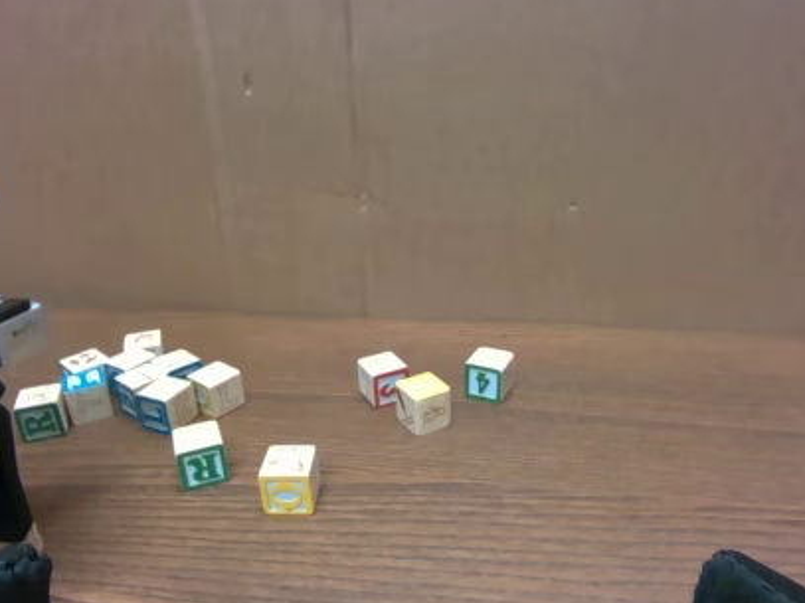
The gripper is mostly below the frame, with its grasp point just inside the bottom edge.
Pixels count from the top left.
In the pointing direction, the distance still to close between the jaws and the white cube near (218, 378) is 35.8 centimeters.
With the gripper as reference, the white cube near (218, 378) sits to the left.
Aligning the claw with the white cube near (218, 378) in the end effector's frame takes 13.2 centimeters left and 15.3 centimeters down.
